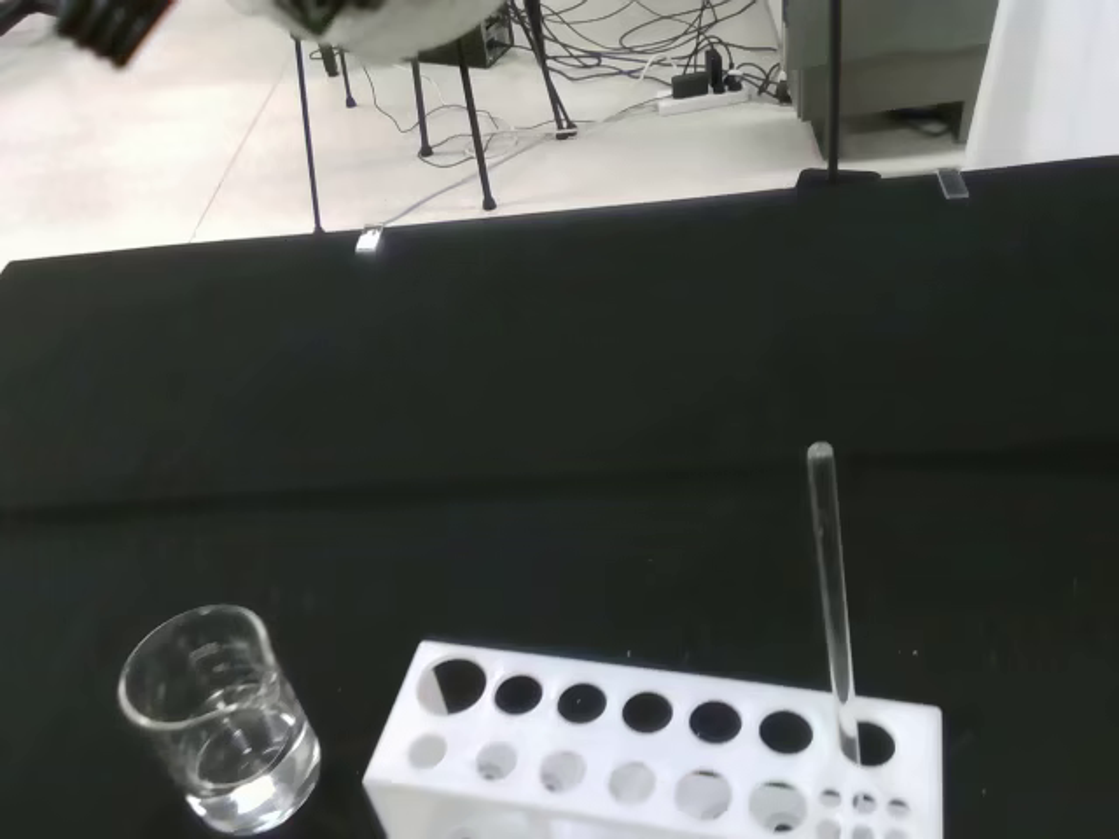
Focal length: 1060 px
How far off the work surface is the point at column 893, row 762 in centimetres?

8.9

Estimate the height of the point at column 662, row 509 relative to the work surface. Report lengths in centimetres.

0.0

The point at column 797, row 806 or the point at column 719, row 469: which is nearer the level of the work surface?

point at column 719, row 469

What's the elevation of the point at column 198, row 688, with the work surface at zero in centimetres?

5.9

